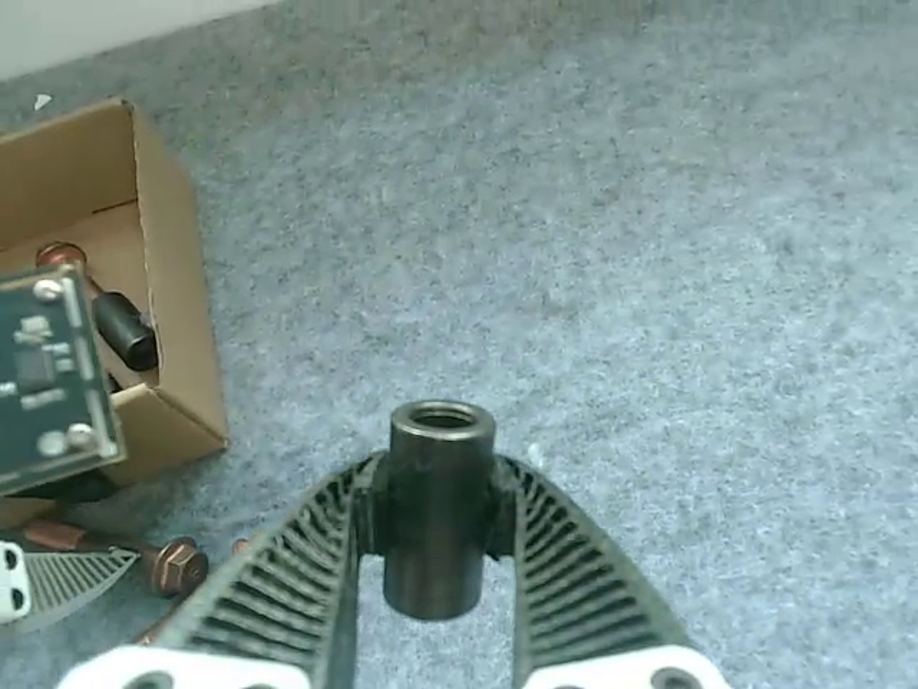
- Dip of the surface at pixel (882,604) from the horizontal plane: 0°
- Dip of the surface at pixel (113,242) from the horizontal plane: 1°
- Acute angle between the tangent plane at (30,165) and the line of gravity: 3°
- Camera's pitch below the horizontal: 61°
